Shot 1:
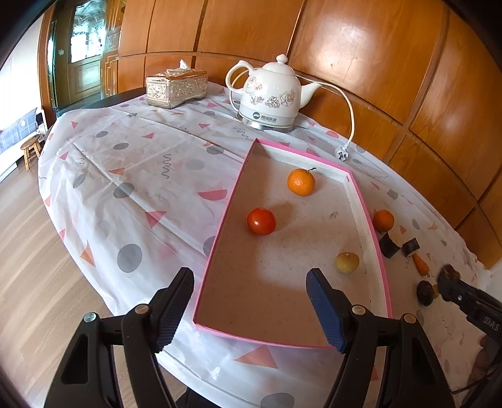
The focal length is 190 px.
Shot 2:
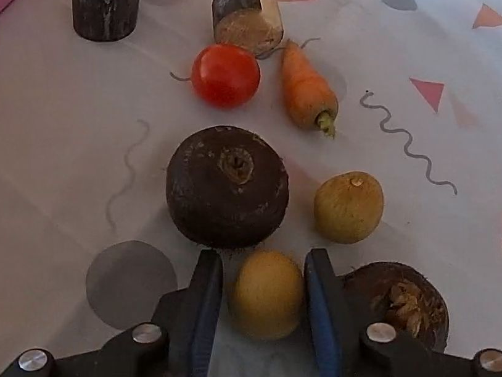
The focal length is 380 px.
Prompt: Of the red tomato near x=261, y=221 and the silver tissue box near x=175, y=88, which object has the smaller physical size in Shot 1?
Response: The red tomato.

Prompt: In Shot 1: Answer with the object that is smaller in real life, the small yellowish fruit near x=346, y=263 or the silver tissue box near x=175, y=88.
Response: The small yellowish fruit.

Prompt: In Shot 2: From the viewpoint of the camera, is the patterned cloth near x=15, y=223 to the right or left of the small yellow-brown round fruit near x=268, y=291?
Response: Left.

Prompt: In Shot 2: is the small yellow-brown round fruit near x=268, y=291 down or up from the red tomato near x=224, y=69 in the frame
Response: Down.

